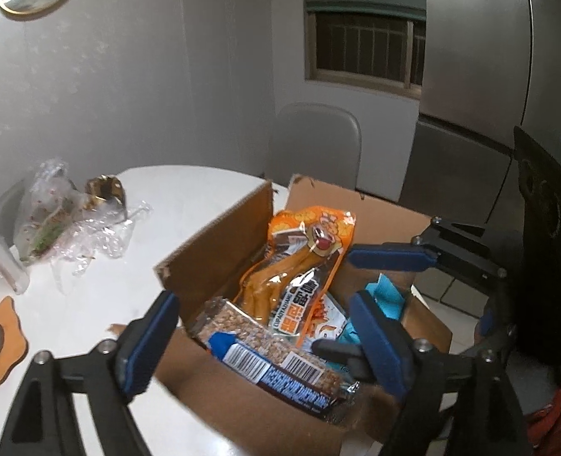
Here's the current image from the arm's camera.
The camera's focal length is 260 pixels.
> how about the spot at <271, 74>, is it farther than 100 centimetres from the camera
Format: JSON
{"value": true}
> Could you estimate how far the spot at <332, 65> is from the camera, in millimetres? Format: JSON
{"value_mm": 1561}
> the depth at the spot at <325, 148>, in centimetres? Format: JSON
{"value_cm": 100.9}
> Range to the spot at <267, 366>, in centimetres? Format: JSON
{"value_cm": 16.1}
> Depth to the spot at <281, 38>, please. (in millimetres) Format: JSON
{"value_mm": 1489}
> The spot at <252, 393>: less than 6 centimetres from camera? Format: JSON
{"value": false}
